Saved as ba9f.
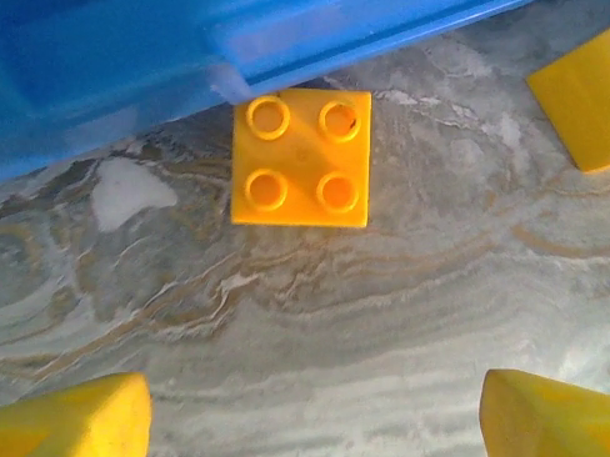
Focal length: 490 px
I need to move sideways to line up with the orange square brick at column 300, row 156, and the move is 3 millimetres to the left.
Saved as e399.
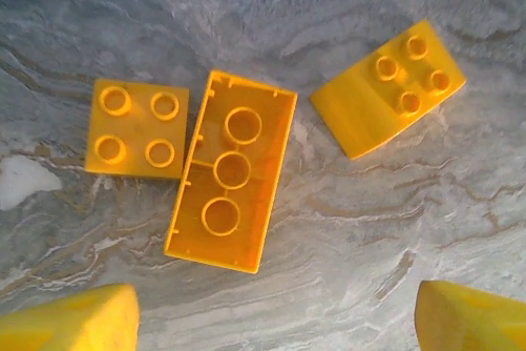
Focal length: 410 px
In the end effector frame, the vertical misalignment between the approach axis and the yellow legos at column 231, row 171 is 4 millimetres up.
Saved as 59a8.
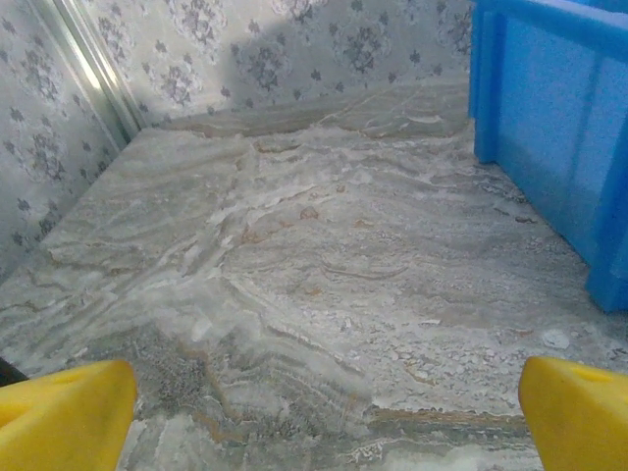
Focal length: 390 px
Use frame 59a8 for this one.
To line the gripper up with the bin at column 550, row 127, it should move 115 millimetres to the right and 38 millimetres up.
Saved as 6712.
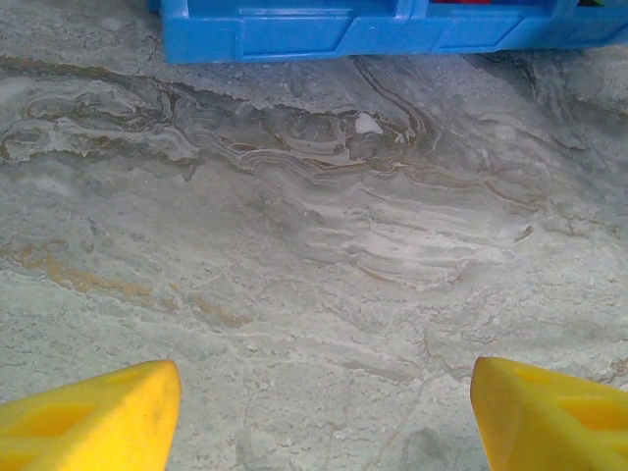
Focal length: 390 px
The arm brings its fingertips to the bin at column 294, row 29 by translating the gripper 18 millimetres to the left, 84 millimetres up and 190 millimetres forward.
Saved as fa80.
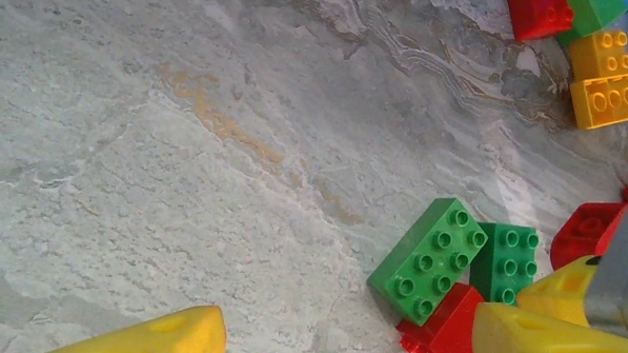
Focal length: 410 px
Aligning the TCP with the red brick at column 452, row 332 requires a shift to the right.
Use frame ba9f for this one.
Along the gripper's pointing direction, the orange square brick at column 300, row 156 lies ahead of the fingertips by 37 millimetres.
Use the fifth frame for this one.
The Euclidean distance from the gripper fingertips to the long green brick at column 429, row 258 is 127 millimetres.
